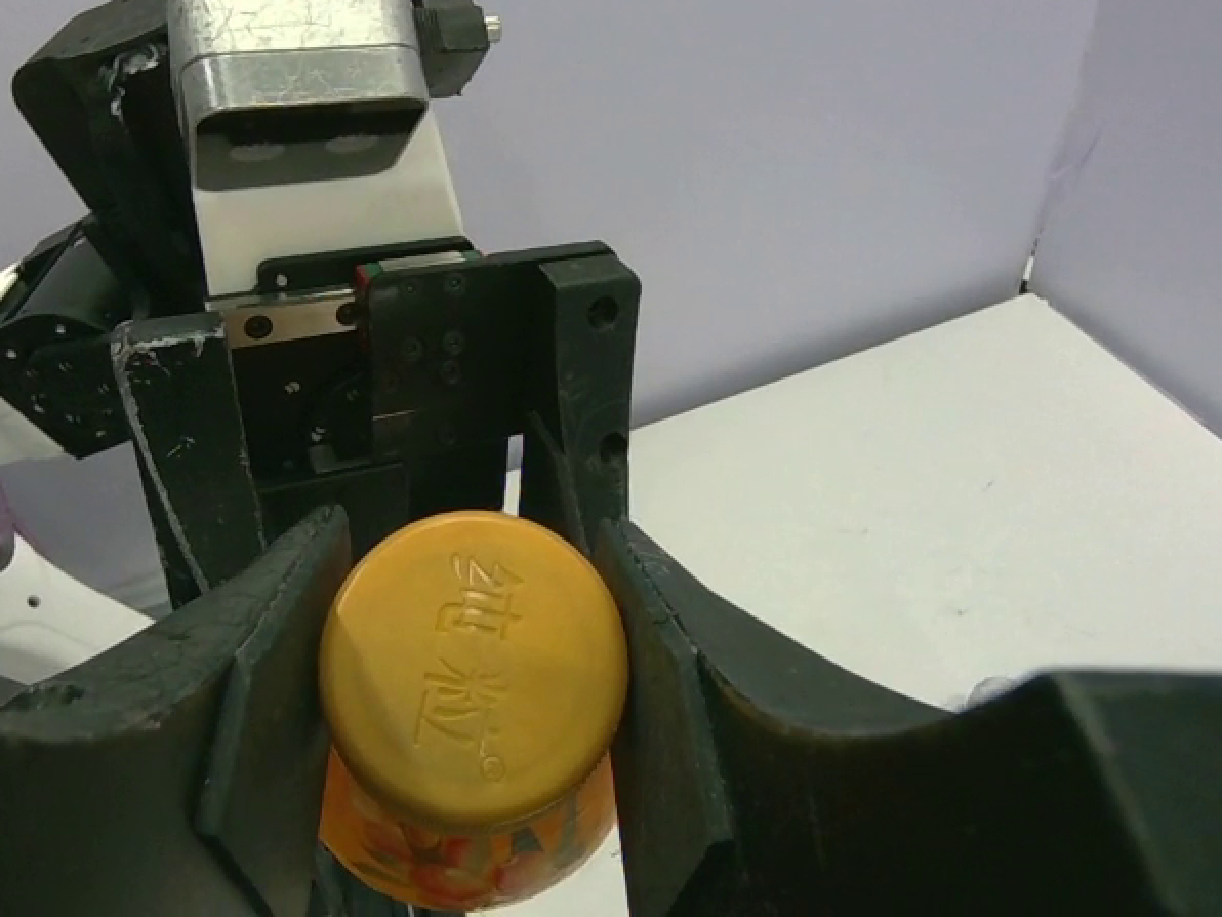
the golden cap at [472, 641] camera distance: 11.3 cm
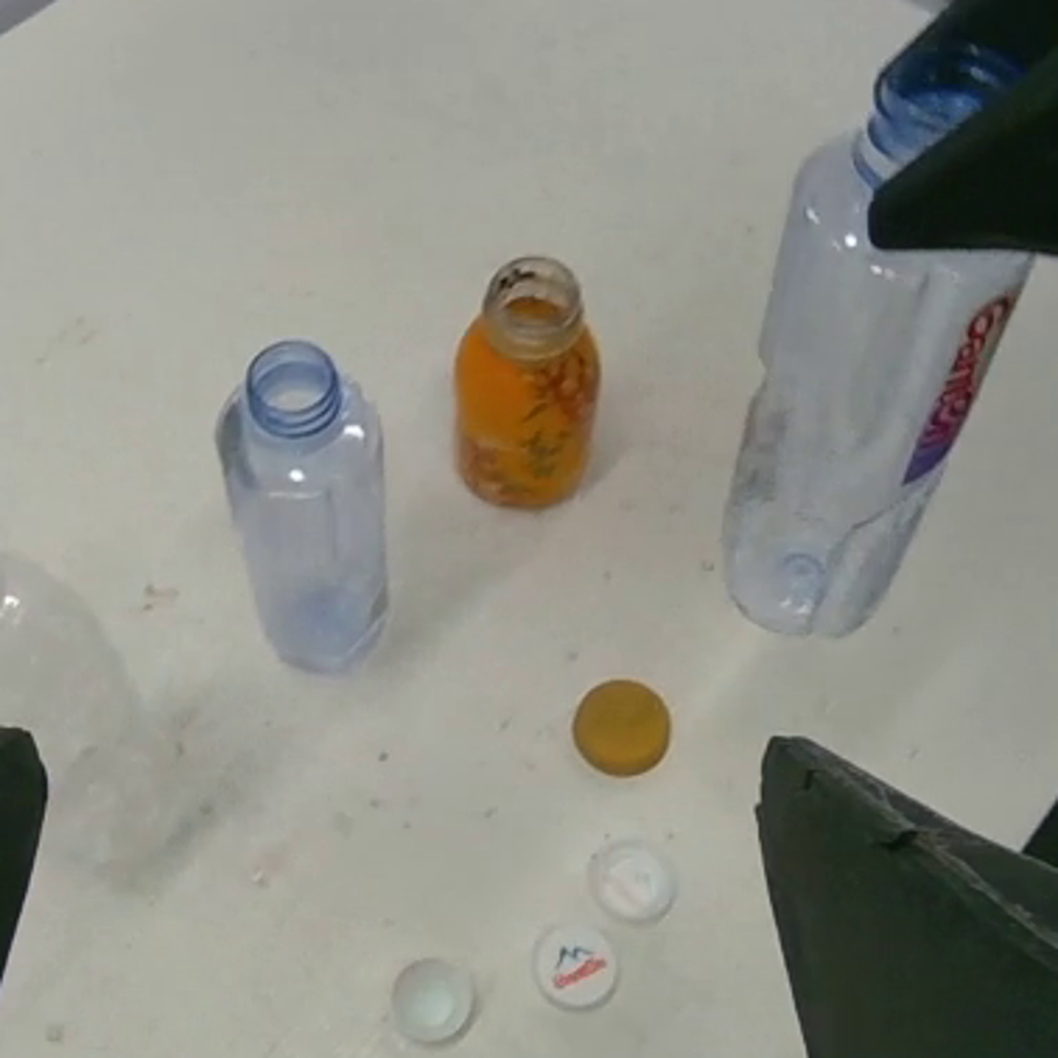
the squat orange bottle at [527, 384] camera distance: 49.2 cm
